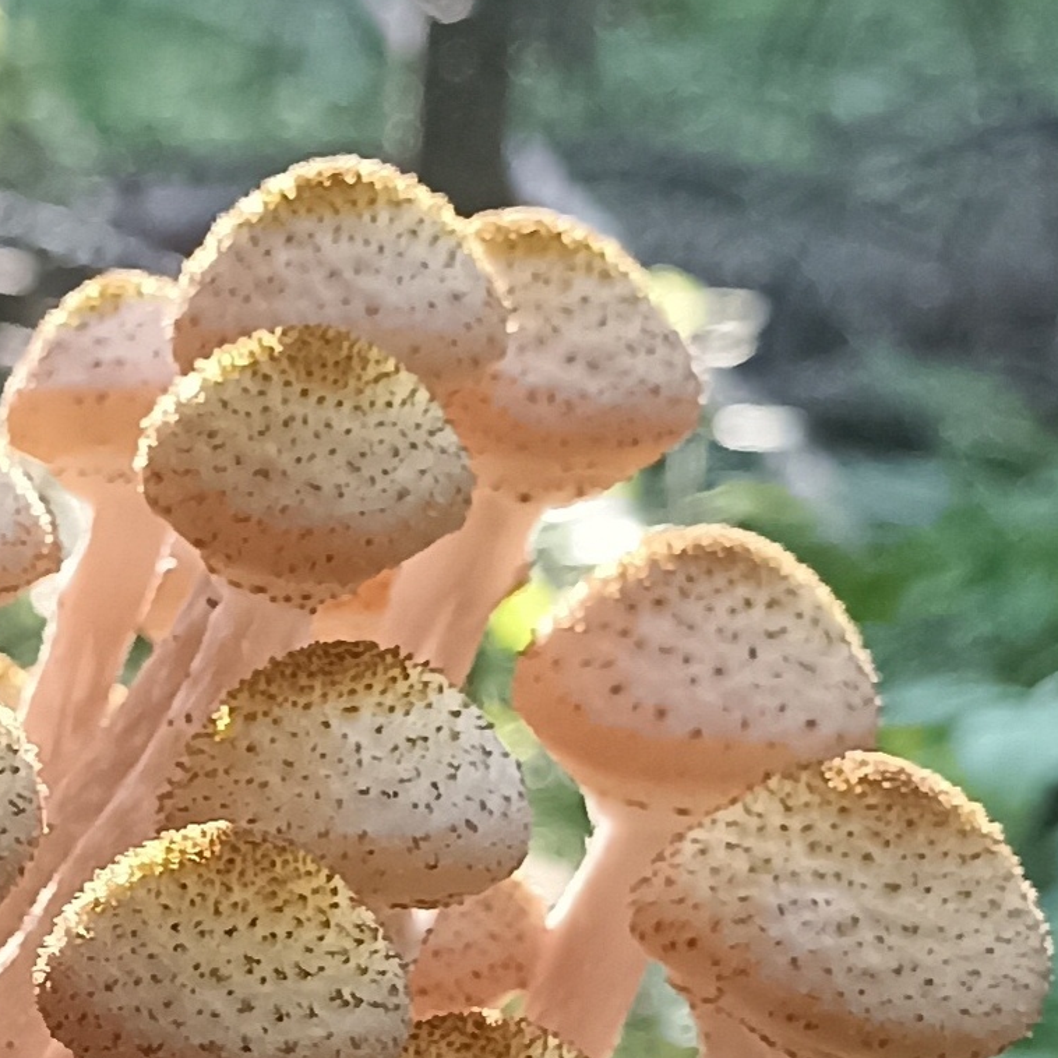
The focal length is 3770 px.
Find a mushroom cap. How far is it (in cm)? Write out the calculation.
Position in the image: (853, 923)
Edge pixels: (641, 877), (1053, 969)
Apparent size = sqrt((1053 - 641)**2 + (969 - 877)**2) = 422 px
True size ~ 3.5 cm
Distance from the camera = focal length * true size / apparent size = 3770 * 3.5 / 422 = 31.3 cm
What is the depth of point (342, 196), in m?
0.325
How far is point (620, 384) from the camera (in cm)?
34.5
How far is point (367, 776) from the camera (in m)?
0.299
